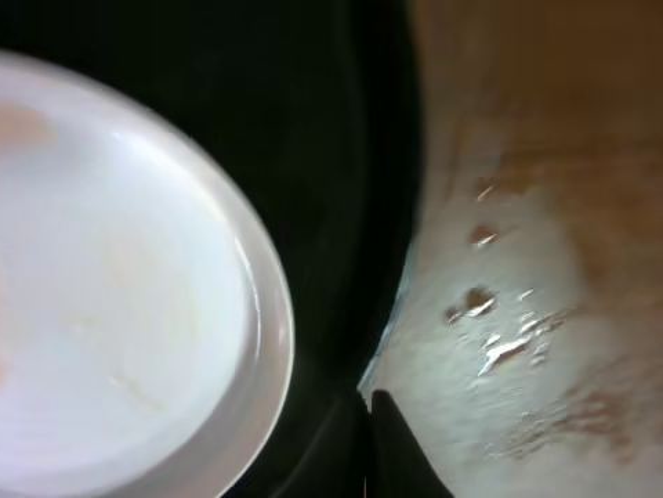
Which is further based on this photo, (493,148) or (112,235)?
(493,148)

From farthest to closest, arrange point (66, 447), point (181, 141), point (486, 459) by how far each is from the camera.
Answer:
point (486, 459), point (66, 447), point (181, 141)

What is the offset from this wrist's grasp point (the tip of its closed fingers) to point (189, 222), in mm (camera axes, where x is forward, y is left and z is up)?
(73, 58, 44)

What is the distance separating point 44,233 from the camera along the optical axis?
0.535 ft

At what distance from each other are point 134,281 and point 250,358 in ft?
0.178

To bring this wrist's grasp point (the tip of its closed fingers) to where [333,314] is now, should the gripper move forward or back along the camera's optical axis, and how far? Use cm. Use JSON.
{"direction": "forward", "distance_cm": 10.2}

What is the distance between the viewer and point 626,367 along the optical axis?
0.241 metres

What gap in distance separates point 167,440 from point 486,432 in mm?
159

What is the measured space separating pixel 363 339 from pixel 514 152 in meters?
0.106

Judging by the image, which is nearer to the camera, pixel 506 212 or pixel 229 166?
pixel 229 166

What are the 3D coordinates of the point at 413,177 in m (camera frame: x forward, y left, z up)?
(0.180, -0.034, 0.029)

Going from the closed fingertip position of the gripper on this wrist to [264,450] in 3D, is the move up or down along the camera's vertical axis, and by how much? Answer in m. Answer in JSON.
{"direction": "down", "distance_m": 0.055}

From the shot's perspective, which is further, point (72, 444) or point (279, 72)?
point (72, 444)

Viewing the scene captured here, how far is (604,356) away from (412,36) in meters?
0.196

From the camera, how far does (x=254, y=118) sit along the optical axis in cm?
16.9

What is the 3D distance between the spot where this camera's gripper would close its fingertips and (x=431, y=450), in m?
0.161

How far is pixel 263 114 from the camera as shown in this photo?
169 mm

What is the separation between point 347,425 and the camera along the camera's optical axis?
0.250 ft

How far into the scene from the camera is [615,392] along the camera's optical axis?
24.4cm

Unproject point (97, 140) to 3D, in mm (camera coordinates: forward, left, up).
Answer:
(154, 78, 36)

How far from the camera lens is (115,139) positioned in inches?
6.07

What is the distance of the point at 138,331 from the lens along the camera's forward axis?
0.586ft

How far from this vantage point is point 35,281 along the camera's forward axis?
16.7cm

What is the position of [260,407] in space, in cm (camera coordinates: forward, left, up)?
(18.9, 2.9, -6.6)

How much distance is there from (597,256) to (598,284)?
16 mm

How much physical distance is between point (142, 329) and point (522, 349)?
0.584 feet

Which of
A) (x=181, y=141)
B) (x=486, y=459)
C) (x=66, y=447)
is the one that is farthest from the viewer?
(x=486, y=459)
